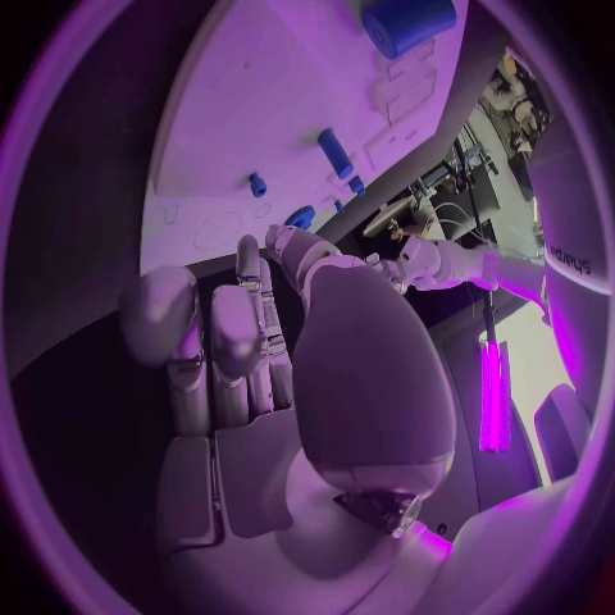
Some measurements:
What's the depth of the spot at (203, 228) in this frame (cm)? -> approx. 16.7 centimeters
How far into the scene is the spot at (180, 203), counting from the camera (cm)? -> approx. 11.3 centimeters
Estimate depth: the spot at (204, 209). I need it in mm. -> approx. 143 millimeters
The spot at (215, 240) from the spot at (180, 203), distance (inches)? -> approx. 3.6 inches
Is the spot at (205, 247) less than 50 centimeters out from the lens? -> yes
